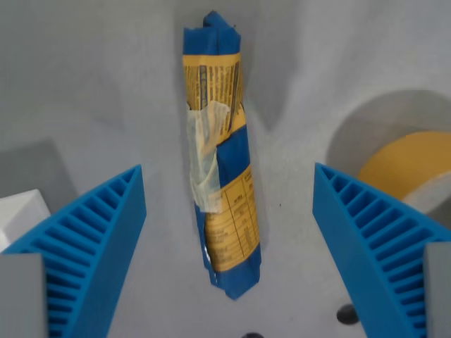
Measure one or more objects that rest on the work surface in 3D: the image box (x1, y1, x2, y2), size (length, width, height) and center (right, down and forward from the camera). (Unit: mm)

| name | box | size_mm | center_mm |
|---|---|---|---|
| blue and yellow wrapped package | [183, 12, 261, 299] | [151, 32, 38] | [-2, -2, 233] |

